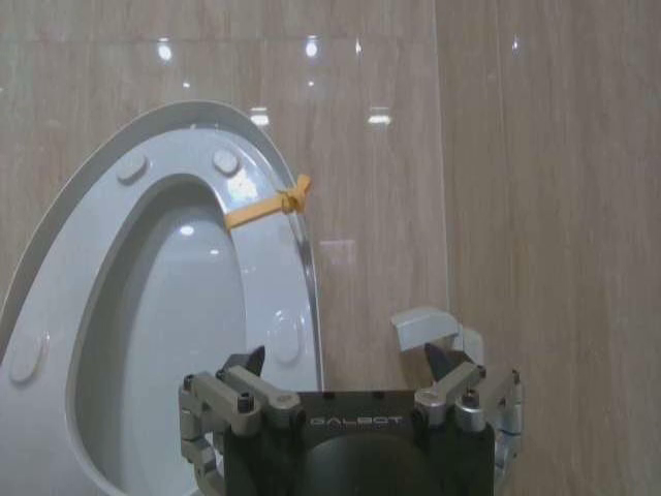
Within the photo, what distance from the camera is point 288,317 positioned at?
37.1cm

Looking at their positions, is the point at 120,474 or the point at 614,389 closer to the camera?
the point at 614,389

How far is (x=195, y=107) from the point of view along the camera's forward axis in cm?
50.3

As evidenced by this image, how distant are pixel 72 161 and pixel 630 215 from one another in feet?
2.74

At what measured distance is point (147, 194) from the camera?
45.4 cm

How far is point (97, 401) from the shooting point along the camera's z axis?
1.333 feet

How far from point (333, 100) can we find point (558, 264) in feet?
1.54

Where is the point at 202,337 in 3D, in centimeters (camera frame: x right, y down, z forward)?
(-17.7, 8.1, 45.0)

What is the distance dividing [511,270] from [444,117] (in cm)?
30.9

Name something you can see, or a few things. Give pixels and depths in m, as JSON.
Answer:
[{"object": "lid", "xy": [176, 330], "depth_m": 0.451}]

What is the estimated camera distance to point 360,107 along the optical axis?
0.68m

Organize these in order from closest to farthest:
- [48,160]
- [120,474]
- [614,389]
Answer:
[614,389] → [120,474] → [48,160]

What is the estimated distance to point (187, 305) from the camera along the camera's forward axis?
0.46 metres

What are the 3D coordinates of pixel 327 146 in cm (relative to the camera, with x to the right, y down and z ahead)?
(-1.4, -16.5, 66.7)

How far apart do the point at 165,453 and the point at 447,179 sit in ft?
1.89

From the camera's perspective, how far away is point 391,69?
691 millimetres

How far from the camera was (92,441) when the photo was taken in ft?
1.28

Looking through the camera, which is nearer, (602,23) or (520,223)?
(602,23)
